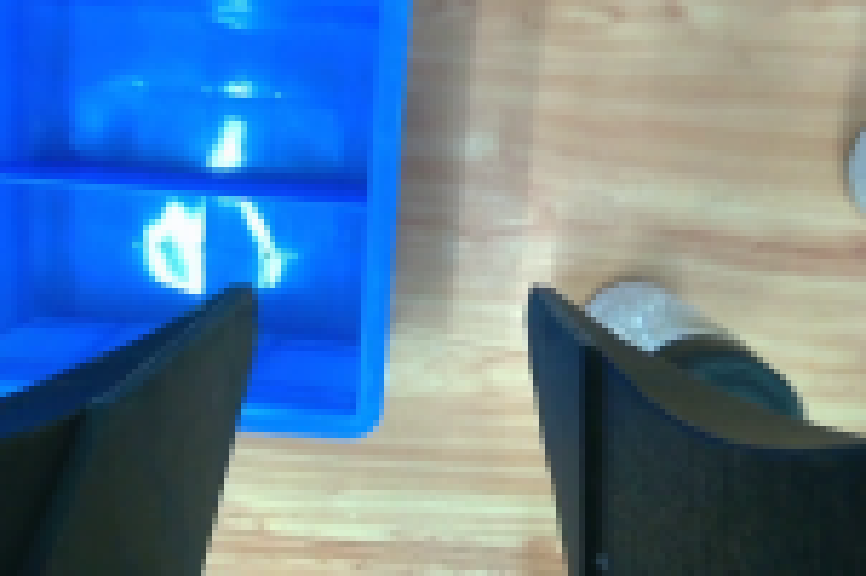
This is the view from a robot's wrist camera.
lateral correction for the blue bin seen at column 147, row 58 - 127 millimeters left
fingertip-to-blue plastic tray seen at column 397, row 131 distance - 104 millimeters
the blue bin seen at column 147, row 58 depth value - 316 millimeters
